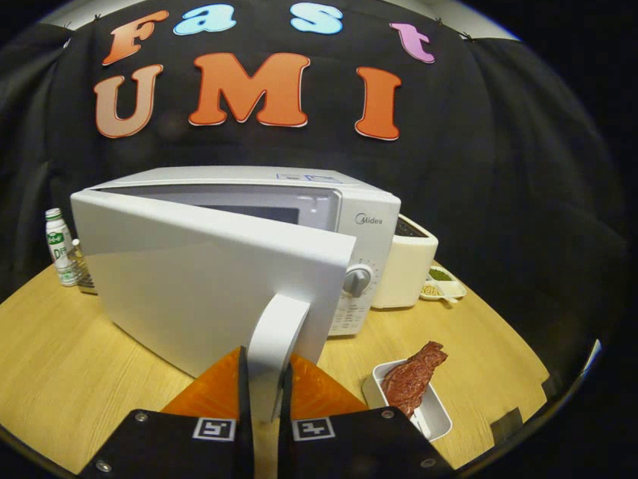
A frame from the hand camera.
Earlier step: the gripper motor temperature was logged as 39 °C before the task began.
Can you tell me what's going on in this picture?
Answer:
A gripper is at the handle of a white microwave's partly open door on a wooden table, with a dish of reddish-brown food nearby and colourful letters on a black backdrop.
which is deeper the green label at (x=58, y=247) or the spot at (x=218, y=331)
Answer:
The green label at (x=58, y=247).
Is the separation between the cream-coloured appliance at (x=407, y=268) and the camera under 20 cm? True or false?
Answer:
False.
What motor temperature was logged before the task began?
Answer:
39 °C
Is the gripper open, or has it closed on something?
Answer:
Closed around the door handle
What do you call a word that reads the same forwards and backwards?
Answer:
It's called a palindrome.
